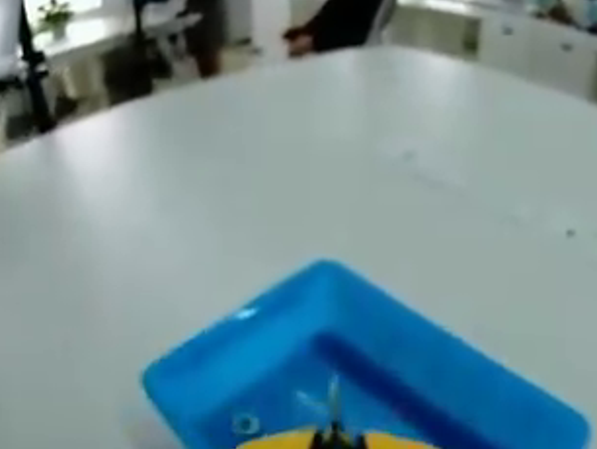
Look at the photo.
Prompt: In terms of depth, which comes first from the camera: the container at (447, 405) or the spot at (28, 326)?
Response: container at (447, 405)

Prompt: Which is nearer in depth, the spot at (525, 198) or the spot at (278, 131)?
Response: spot at (525, 198)

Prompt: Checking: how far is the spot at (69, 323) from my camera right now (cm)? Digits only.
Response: 26.6

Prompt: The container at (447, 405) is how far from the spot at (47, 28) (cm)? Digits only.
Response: 298.2

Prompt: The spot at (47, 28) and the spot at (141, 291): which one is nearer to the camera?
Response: spot at (141, 291)

